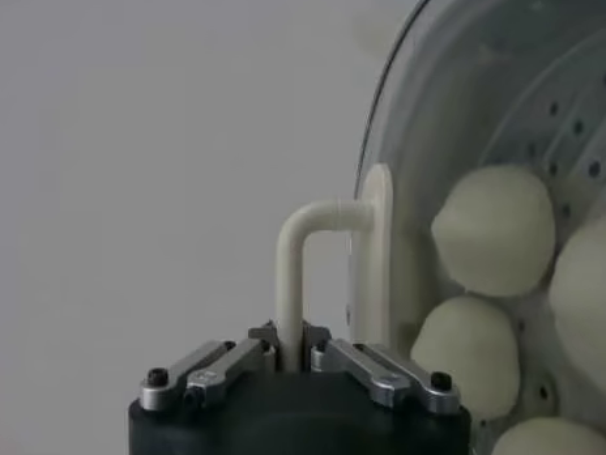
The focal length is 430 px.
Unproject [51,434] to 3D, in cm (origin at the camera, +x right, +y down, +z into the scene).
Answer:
(-29.4, 24.2, 47.6)

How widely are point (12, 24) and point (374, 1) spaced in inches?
18.17

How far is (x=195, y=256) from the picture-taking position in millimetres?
515

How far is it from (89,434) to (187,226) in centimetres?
26.9

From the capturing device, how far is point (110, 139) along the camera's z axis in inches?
20.19

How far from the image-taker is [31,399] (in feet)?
1.565

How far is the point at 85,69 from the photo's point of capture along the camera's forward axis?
20.33 inches

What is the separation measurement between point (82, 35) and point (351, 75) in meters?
0.343

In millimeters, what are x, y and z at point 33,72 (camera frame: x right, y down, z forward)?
(-336, -193, 509)

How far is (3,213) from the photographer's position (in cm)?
49.3

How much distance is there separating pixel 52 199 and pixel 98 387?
0.232 m

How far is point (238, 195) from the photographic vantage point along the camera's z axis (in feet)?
1.729

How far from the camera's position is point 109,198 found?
0.507 metres

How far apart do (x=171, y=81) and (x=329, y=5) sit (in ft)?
0.741

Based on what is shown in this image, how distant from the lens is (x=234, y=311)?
1.696 ft

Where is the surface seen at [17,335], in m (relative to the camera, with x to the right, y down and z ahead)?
(-0.338, 0.127, 0.481)

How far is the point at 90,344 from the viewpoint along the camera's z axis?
0.490 meters

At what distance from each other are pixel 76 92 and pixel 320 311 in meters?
0.409
